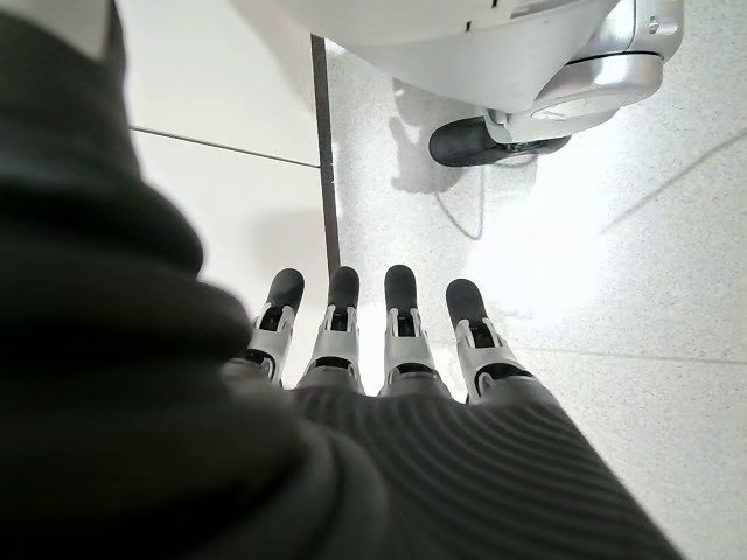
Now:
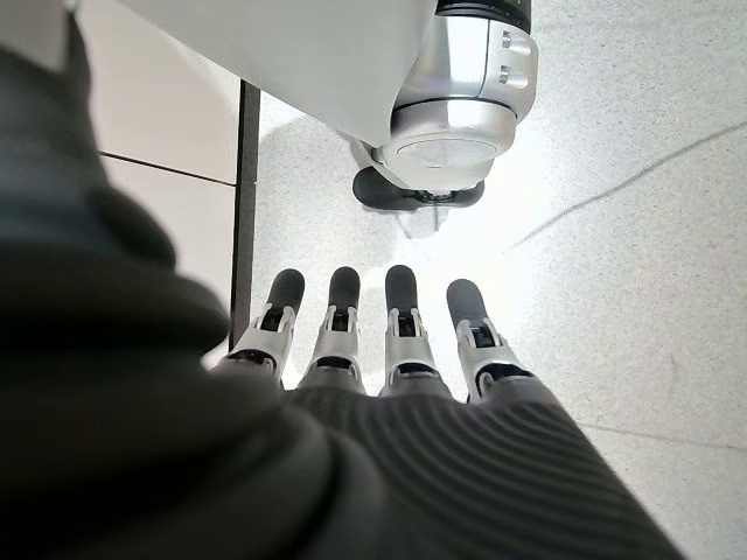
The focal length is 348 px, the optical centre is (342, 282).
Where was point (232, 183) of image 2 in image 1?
[316, 165]
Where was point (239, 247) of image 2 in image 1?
[327, 226]
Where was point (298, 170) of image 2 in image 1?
[372, 144]
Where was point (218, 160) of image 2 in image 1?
[300, 141]
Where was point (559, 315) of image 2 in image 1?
[672, 248]
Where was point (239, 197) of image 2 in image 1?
[324, 179]
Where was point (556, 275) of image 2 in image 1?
[664, 207]
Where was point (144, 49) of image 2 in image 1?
[239, 53]
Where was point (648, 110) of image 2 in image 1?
out of view
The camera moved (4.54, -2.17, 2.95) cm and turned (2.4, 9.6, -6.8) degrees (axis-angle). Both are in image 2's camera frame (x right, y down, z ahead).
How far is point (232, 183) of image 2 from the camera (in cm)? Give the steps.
In image 1: (316, 165)
Lens distortion: small
Corrected for the turn = (316, 165) rotated by (-2.4, -9.6, 6.8) degrees = (270, 173)
Parallax in x = 270 − 232 = 38 px
Pixels from centre = 270 − 342 = -72 px
Depth = (focal length × move right − pixels from centre × move ahead) ÷ parallax = (348 × 4.54 − (-72) × 2.95) ÷ 38 = (1579.92 − (-212.4)) ÷ 38 = 1792.32 ÷ 38 = 47.2 cm
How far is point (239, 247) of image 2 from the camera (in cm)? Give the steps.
In image 1: (327, 226)
Lens distortion: small
Corrected for the turn = (327, 226) rotated by (-2.4, -9.6, 6.8) degrees = (274, 235)
Parallax in x = 274 − 239 = 35 px
Pixels from centre = 274 − 342 = -68 px
Depth = (focal length × move right − pixels from centre × move ahead) ÷ parallax = (348 × 4.54 − (-68) × 2.95) ÷ 35 = (1579.92 − (-200.6)) ÷ 35 = 1780.52 ÷ 35 = 50.9 cm
